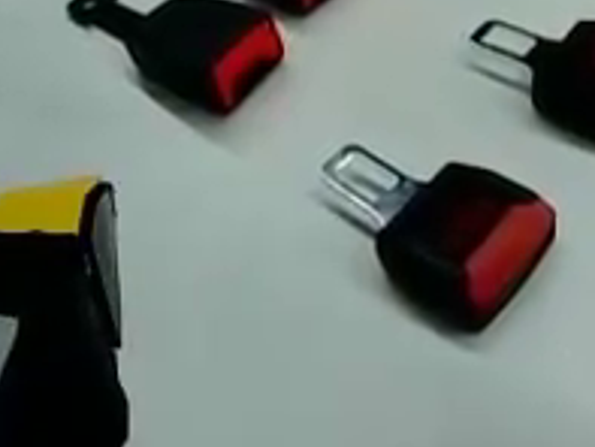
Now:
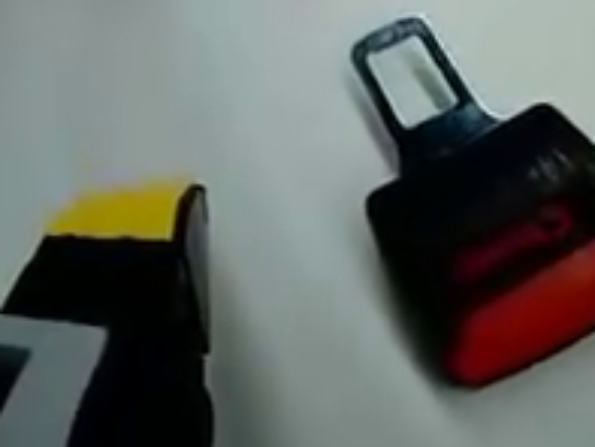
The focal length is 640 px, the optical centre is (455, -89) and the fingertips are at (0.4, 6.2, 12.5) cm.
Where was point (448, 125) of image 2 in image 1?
[399, 192]
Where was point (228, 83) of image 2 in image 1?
[231, 224]
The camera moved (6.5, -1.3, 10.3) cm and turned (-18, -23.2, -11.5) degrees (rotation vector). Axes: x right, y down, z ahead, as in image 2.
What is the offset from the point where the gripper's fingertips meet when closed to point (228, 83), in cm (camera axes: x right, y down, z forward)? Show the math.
In image 1: (231, 224)
Lens distortion: too large to triangulate
Depth ≈ 18.2 cm
Right of the camera ≈ -6.9 cm
Down from the camera ≈ 5.2 cm
Offset = (right, down, depth) - fingertips = (-6.9, 5.2, 18.2) - (0.4, 6.2, 12.5) = (-7.3, -1.0, 5.7) cm
Between the fingers? no
